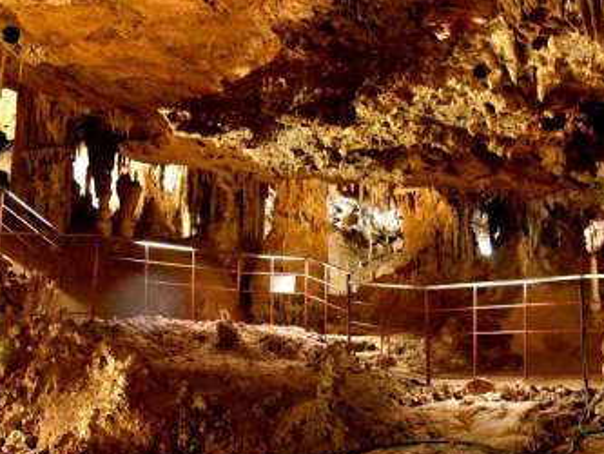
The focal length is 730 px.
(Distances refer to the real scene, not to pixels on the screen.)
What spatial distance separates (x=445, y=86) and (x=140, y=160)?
7.61 meters

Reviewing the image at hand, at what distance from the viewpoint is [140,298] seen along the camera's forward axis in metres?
15.5

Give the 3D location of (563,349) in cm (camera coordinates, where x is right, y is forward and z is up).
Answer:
(597, 1616, -281)

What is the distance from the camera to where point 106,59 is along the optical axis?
1017cm

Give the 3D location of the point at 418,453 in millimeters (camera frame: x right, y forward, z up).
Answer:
(1227, 7634, -2383)

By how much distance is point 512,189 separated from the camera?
1448cm

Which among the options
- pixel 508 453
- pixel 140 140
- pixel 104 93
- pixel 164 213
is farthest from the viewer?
pixel 164 213

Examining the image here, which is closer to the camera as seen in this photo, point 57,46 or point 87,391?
point 87,391

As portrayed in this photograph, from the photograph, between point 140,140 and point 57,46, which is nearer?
point 57,46

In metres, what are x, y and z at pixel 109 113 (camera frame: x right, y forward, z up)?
(-3.19, 12.82, 1.91)

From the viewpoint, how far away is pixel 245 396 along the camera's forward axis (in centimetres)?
821

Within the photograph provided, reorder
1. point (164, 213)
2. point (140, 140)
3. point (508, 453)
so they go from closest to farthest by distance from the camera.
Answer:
point (508, 453)
point (140, 140)
point (164, 213)

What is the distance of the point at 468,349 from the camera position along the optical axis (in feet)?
54.3

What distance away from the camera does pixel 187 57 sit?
9.63m

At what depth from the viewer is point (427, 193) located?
1733 cm

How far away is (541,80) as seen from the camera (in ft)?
27.4

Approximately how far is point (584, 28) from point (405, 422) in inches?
186

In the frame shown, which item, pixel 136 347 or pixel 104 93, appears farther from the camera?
pixel 104 93

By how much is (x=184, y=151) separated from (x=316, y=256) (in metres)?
4.43

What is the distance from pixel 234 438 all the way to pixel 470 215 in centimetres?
1199

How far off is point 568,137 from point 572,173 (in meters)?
1.69

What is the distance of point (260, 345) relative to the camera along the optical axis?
9.56 metres

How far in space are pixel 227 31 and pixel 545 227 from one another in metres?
11.9
